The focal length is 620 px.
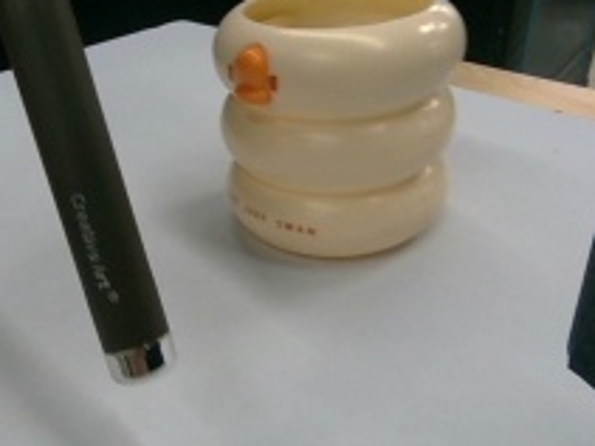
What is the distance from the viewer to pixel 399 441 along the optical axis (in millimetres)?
195

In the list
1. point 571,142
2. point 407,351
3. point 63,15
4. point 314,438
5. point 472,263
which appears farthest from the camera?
point 571,142

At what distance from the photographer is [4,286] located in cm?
26.6

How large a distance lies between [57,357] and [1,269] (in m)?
0.075

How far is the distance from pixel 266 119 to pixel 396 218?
0.069m

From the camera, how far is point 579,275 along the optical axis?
0.266 m

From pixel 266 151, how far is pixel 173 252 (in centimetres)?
7.2

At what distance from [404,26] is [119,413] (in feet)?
0.566

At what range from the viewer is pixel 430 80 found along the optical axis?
244 mm

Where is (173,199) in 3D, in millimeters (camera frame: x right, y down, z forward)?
(-68, -13, 330)

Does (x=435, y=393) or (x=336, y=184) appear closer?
(x=435, y=393)

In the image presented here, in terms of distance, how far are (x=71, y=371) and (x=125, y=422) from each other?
0.117 feet

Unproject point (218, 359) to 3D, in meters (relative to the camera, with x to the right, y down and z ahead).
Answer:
(-0.030, 0.051, 0.226)

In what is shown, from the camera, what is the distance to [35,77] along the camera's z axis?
0.140 m

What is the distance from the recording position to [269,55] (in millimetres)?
228

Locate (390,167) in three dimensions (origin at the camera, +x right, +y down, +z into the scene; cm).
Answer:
(3.6, -2.2, 25.3)

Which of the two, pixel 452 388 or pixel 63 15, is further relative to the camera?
pixel 452 388

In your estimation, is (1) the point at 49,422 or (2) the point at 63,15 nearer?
(2) the point at 63,15

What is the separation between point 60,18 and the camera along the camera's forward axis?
0.464 ft

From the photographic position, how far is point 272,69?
22.8cm

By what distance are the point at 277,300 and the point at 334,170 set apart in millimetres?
58

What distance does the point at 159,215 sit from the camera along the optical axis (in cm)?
31.5

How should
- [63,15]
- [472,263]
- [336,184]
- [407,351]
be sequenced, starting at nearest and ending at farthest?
1. [63,15]
2. [407,351]
3. [336,184]
4. [472,263]
